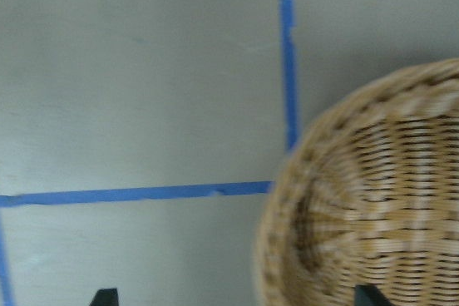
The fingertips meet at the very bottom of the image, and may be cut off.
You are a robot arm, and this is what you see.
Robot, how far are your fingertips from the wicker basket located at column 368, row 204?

17.0 centimetres

